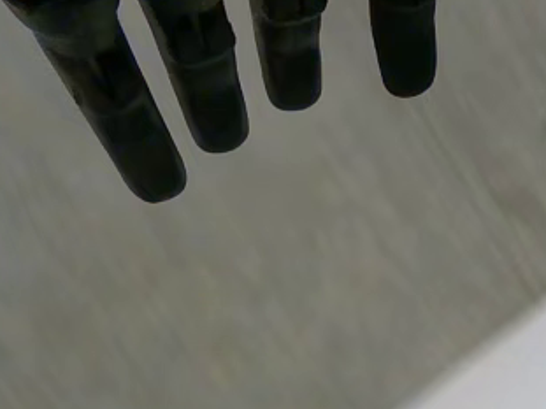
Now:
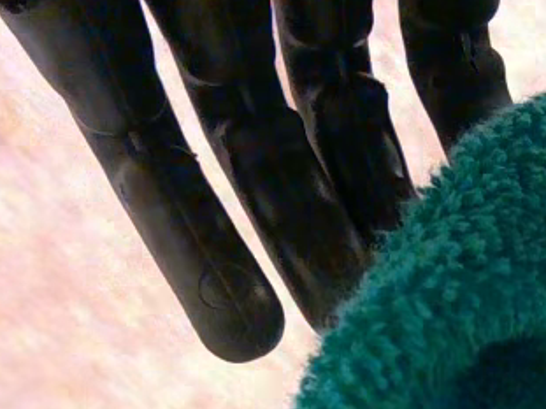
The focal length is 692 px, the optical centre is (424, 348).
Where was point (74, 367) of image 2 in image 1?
[209, 322]
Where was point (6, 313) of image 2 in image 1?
[135, 281]
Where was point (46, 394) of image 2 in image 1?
[189, 352]
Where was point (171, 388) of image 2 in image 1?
[303, 326]
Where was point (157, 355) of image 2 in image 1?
[283, 295]
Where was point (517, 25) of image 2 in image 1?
out of view
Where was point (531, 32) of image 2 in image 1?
out of view
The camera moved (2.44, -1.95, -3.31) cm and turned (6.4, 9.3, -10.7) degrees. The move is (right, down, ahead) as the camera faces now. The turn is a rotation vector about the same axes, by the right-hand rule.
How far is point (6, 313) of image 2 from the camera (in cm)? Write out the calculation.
Match in image 1: (135, 281)
Lens distortion: small
Without the rotation = (135, 281) rotated by (-6.4, -9.3, 10.7) degrees = (8, 288)
Disparity in y = 288 - 313 = -25 px
Pixels from centre = 288 - 348 = -60 px
Depth = (focal length × move down - pixels from centre × move ahead) / disparity = (692 × (-1.95) - (-60) × (-3.31)) / (-25) = (-1349.4 - 198.6) / (-25) = -1548 / (-25) = 61.9 cm
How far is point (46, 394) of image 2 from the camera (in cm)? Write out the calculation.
Match in image 1: (189, 352)
Lens distortion: small
Without the rotation = (189, 352) rotated by (-6.4, -9.3, 10.7) degrees = (51, 374)
Disparity in y = 374 - 394 = -20 px
Pixels from centre = 374 - 348 = 26 px
Depth = (focal length × move down - pixels from centre × move ahead) / disparity = (692 × (-1.95) - 26 × (-3.31)) / (-20) = (-1349.4 - (-86.06)) / (-20) = -1263.34 / (-20) = 63.2 cm
